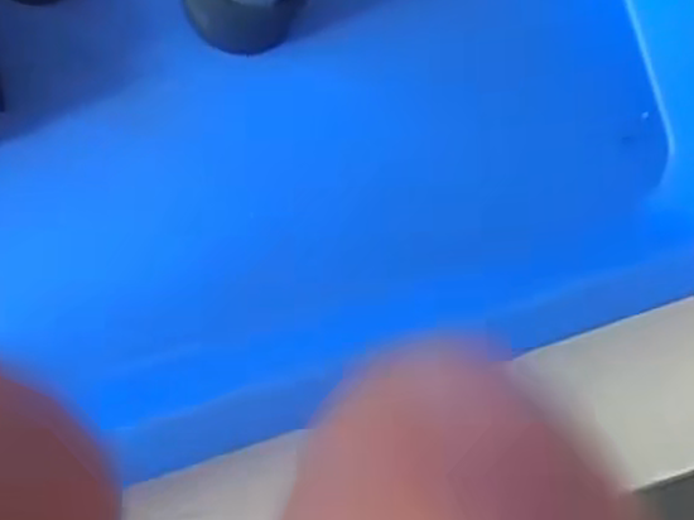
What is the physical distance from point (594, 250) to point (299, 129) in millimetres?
97

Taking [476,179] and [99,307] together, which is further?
[476,179]

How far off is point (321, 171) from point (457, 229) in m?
0.047

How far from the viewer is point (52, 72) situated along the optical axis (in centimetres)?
25.9

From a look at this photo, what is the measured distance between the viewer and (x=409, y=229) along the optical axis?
28.8 centimetres

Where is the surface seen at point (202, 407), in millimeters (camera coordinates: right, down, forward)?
(-42, 42, 265)

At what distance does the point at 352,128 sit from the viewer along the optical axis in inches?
11.20

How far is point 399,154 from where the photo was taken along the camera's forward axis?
11.33 inches

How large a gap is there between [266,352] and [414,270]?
5.3cm

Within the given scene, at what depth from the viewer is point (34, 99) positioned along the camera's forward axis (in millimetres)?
258

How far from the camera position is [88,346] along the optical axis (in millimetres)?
256

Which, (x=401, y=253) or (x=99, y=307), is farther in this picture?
(x=401, y=253)

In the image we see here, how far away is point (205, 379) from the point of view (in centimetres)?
26.9

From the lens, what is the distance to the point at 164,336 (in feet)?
0.875

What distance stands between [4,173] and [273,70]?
8.6 cm

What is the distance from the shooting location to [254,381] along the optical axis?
27.2 cm

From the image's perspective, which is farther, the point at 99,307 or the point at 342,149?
the point at 342,149

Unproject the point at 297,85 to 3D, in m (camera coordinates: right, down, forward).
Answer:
(-0.016, -0.055, 0.280)

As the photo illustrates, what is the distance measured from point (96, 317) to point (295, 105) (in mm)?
88

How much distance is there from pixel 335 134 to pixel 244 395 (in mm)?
85

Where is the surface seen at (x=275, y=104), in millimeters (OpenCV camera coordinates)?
(-22, -48, 279)
